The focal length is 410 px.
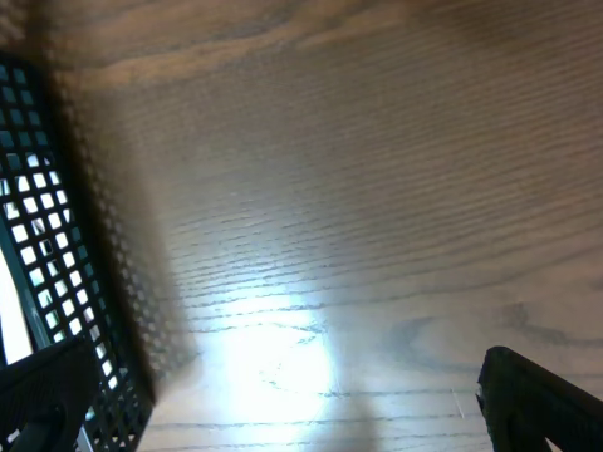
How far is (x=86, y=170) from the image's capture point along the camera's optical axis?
0.26 metres

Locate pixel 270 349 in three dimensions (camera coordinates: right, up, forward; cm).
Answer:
(-2.2, -8.7, 28.5)

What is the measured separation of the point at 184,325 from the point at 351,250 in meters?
0.13

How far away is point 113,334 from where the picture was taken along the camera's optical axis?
270 millimetres

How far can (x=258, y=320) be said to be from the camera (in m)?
0.28

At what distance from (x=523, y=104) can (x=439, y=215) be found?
7.7 centimetres

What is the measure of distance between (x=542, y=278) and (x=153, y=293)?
0.25m

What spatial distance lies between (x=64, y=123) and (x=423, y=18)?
9.02 inches

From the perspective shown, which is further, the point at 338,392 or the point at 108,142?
the point at 338,392

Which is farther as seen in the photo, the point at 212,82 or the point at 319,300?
the point at 319,300

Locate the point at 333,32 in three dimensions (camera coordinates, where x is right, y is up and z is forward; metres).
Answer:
(0.018, 0.111, 0.233)

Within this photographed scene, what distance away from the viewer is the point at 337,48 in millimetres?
235

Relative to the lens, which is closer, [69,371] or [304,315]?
[69,371]

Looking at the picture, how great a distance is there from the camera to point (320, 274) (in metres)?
0.27

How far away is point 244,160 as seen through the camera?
0.25 m

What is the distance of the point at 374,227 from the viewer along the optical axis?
0.847ft

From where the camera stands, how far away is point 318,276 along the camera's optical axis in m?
0.27

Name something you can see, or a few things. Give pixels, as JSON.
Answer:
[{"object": "white utensil", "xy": [0, 274]}]
